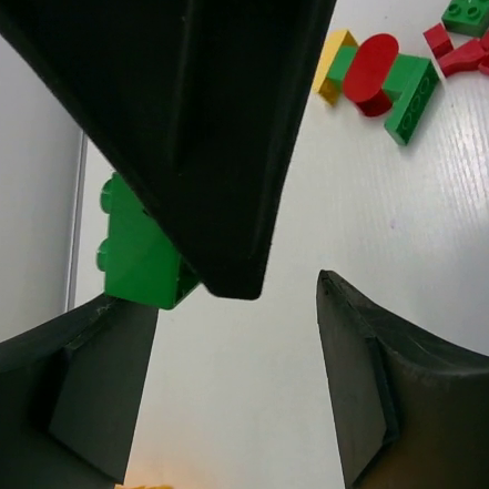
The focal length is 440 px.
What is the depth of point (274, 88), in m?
0.087
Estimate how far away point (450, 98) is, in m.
0.348
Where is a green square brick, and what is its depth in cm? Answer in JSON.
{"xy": [346, 52], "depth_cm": 37.9}
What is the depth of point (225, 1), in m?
0.080
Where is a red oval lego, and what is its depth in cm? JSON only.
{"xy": [368, 71], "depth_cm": 36.2}
